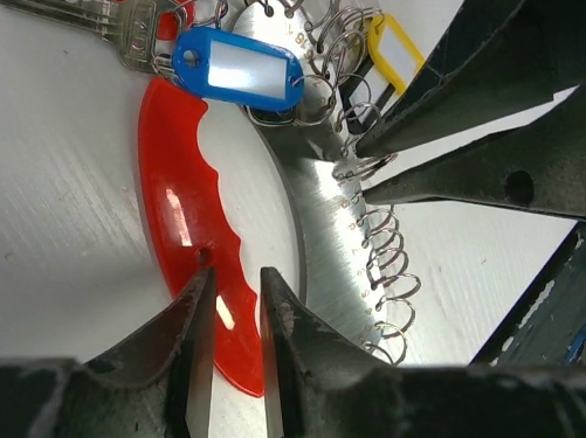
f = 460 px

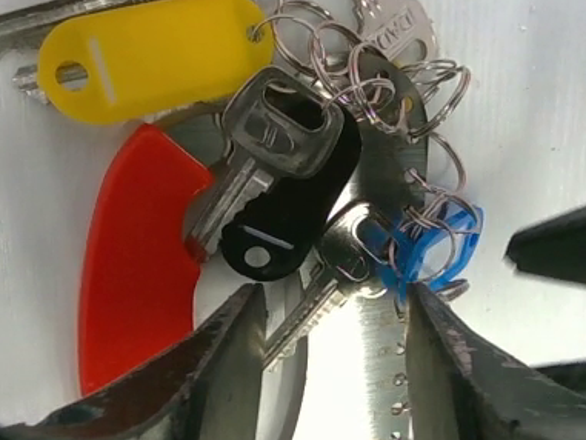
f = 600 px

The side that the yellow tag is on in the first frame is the right.
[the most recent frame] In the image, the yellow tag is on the left.
